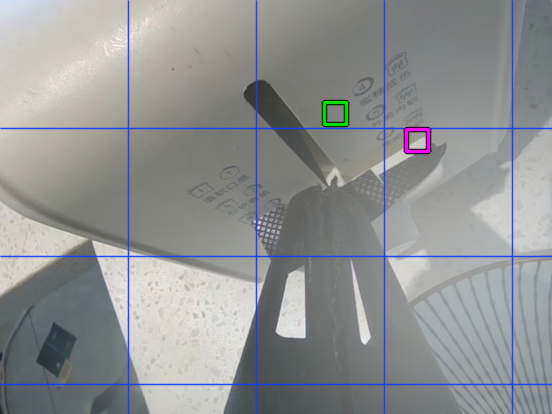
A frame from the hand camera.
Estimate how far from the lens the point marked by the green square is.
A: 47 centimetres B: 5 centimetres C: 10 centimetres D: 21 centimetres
C
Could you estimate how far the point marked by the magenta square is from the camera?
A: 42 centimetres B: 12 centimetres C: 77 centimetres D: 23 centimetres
B
